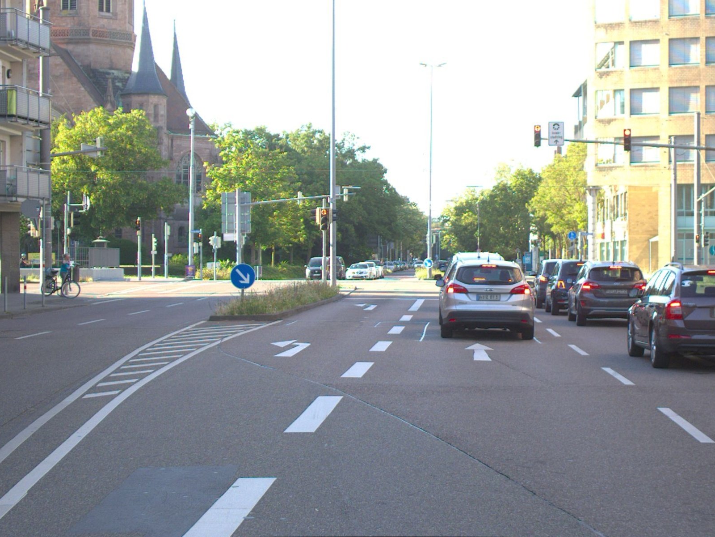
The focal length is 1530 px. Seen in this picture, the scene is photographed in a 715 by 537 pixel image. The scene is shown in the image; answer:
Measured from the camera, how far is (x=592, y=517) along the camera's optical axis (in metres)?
8.77

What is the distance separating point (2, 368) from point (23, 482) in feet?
35.5

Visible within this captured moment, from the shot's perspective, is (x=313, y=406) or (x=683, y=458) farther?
(x=313, y=406)

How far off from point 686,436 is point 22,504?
6.00 m

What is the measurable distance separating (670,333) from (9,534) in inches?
570

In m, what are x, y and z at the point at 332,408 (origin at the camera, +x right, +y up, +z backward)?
(-0.24, -1.32, -14.53)

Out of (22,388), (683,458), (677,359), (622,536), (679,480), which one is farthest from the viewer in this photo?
(677,359)

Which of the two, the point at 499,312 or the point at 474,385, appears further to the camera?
the point at 499,312

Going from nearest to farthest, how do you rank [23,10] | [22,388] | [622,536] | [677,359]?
[622,536]
[22,388]
[677,359]
[23,10]

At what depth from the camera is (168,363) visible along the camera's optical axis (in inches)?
828

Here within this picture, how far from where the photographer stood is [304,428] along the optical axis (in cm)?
1286

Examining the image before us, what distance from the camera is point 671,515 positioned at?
29.0ft

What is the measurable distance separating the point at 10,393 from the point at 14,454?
547 centimetres

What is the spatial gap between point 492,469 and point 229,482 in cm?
183

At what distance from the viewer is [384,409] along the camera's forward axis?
1448 cm

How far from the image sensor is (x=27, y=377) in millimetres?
18952

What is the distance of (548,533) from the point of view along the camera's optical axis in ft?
26.9

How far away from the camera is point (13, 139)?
191 ft

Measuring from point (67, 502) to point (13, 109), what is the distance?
157ft

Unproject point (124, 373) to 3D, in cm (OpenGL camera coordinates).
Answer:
(-293, -131, -1927)

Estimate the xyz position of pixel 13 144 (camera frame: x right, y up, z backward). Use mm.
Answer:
(-13043, 4675, -58149)

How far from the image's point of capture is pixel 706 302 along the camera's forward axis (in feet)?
66.9

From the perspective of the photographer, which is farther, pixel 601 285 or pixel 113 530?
pixel 601 285
